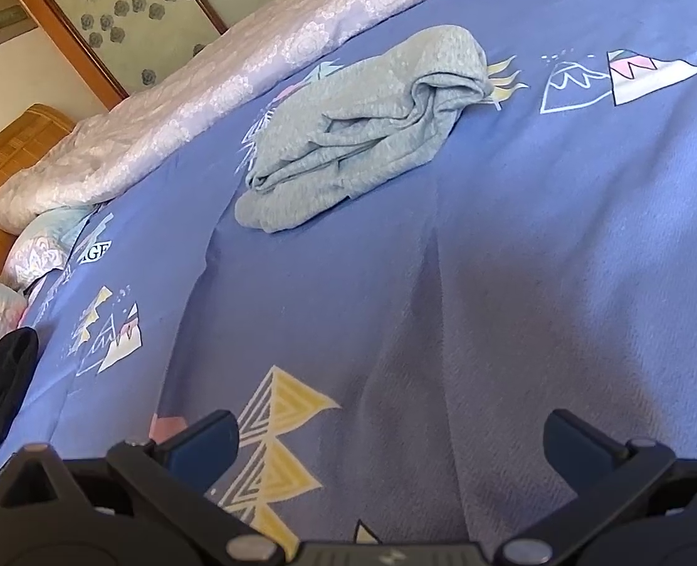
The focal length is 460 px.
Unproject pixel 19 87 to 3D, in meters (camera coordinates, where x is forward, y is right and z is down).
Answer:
(1.618, -1.532, -0.904)

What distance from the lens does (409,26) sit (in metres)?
0.714

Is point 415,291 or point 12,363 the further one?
point 12,363

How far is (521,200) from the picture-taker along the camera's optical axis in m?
0.275

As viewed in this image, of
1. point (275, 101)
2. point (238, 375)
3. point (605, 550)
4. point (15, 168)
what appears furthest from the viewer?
point (15, 168)

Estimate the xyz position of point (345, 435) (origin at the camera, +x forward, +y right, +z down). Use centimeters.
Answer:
(22.1, -0.2, 7.4)

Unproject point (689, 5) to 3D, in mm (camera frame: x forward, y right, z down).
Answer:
(326, 345, -299)

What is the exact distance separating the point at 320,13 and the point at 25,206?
1008 millimetres

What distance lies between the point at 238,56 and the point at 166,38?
4.551 ft

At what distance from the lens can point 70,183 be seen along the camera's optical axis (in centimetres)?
111.2

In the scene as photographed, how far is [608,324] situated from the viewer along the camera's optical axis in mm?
182

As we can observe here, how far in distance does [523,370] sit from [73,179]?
1307mm

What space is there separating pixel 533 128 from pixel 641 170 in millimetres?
106

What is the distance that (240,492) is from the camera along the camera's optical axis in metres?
0.232

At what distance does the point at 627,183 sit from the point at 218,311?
32.3cm

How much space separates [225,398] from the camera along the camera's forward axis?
0.303 m

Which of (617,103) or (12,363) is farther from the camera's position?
(12,363)

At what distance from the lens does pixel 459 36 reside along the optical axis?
324mm

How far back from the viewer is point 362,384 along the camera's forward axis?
24.0 cm

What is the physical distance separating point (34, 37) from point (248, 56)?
180.1 centimetres

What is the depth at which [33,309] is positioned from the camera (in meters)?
0.888

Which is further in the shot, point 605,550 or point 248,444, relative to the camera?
point 248,444

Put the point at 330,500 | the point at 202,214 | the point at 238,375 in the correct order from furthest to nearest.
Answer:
the point at 202,214 → the point at 238,375 → the point at 330,500
